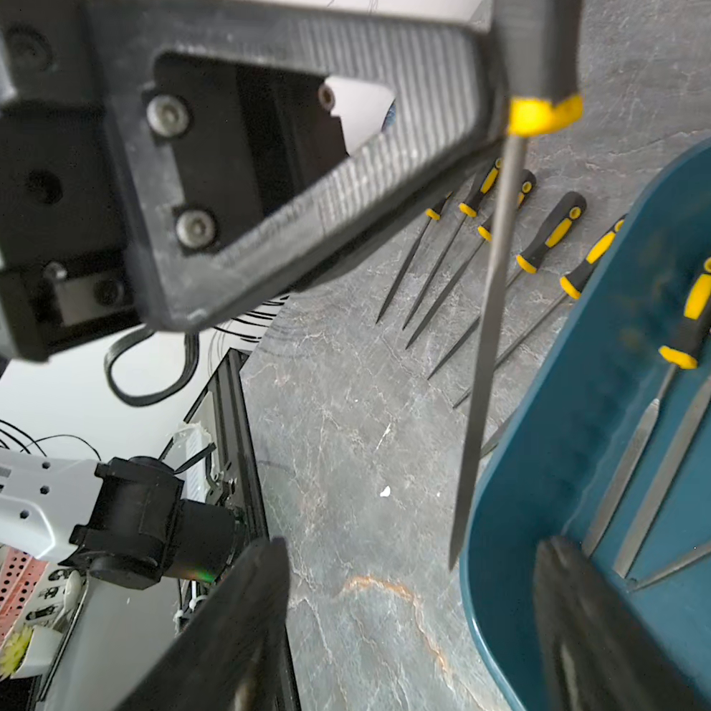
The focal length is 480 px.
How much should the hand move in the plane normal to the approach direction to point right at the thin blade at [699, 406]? Right by 137 mm; down by 63 mm
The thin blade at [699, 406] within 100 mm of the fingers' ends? No
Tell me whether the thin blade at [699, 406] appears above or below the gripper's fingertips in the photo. Above
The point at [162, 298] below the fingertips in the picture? No
